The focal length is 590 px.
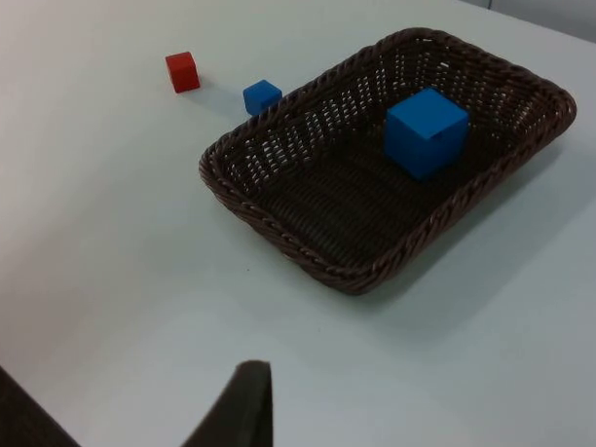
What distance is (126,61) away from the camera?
714mm

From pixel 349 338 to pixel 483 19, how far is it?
0.48 meters

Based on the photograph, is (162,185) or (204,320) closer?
(204,320)

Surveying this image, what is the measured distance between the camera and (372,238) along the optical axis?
1.627 feet

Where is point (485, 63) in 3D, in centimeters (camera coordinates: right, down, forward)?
(17.4, -14.8, 56.2)

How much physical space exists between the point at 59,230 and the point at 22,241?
3.2 cm

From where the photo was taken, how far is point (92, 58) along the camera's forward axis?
721mm

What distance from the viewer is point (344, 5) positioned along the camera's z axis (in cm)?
78.1

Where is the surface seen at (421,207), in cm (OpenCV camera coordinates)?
(10.7, -1.3, 51.5)

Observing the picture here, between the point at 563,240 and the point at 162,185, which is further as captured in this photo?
the point at 162,185

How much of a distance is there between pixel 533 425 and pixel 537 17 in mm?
549

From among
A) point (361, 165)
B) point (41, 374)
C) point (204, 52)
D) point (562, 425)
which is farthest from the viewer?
point (204, 52)

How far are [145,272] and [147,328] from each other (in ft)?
0.19

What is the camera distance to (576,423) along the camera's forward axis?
1.283 ft

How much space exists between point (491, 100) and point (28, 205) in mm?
444

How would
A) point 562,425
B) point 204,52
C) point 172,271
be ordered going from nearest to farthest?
point 562,425
point 172,271
point 204,52

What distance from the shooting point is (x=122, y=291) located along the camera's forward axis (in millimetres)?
484

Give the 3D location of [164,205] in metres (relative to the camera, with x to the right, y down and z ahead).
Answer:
(-0.124, -0.016, 0.549)

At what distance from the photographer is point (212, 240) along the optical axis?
20.36 inches

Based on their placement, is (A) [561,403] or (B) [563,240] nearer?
(A) [561,403]

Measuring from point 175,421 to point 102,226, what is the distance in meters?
0.21

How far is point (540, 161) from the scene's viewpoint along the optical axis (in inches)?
22.20

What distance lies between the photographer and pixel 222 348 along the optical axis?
1.452 ft
